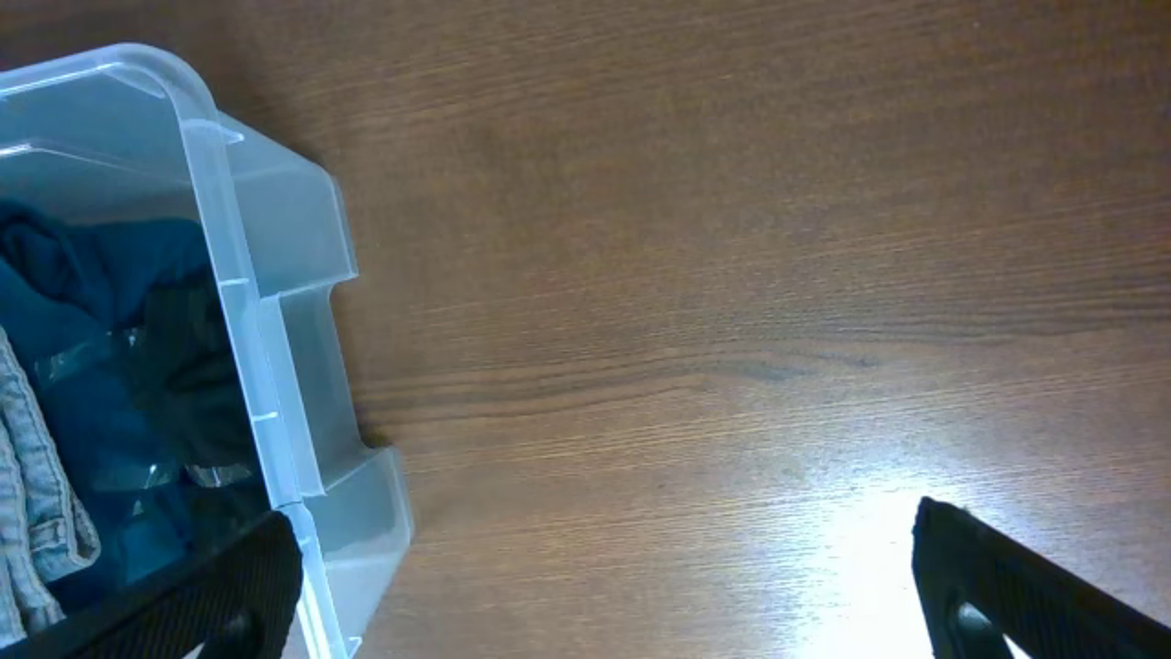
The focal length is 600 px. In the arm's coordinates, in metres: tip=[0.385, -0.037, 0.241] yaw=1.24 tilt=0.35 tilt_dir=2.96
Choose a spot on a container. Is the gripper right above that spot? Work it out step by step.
Container: pixel (123, 152)
Where the gripper would land: (606, 350)
Gap right in the picture ≈ -0.223 m
Gap up in the picture ≈ 0.098 m
Picture right, in the arm's axes = (cos(yaw), sin(yaw)) = (cos(1.24), sin(1.24)) = (0.325, 0.946)
Picture up, in the arm's axes = (-sin(yaw), cos(yaw)) = (-0.946, 0.325)
Move = gap right × picture right + gap up × picture up = -0.223 × (0.325, 0.946) + 0.098 × (-0.946, 0.325) = (-0.165, -0.179) m
New position = tip + move = (0.385, -0.037) + (-0.165, -0.179) = (0.220, -0.216) m
Length of the move = √((-0.165)² + (-0.179)²) = 0.243 m
Lined up (within 0.02 m)? 0.243 ≥ 0.02, so no
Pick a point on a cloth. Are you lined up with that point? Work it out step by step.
Cloth: pixel (39, 509)
Where the gripper would land: (606, 350)
Gap right in the picture ≈ -0.233 m
Gap up in the picture ≈ -0.056 m
Picture right, in the arm's axes = (cos(yaw), sin(yaw)) = (cos(1.24), sin(1.24)) = (0.325, 0.946)
Picture up, in the arm's axes = (-sin(yaw), cos(yaw)) = (-0.946, 0.325)
Move = gap right × picture right + gap up × picture up = -0.233 × (0.325, 0.946) + (-0.056) × (-0.946, 0.325) = (-0.023, -0.239) m
New position = tip + move = (0.385, -0.037) + (-0.023, -0.239) = (0.362, -0.276) m
Length of the move = √((-0.023)² + (-0.239)²) = 0.240 m
Lined up (within 0.02 m)? 0.240 ≥ 0.02, so no
